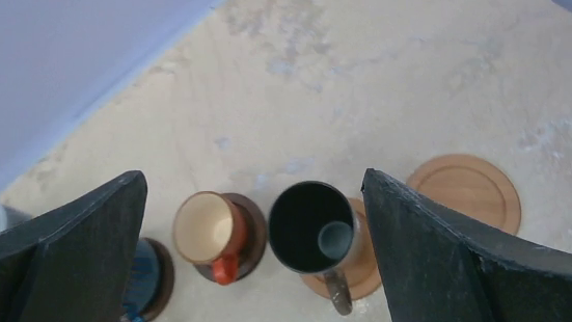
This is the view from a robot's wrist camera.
Input: Would the tan coaster near (x=463, y=182) survive a crop that discards the left half of the image?
Output: yes
Input: Would the tan coaster near (x=463, y=182) get closer to the centre if the camera's view shifted right?
Output: yes
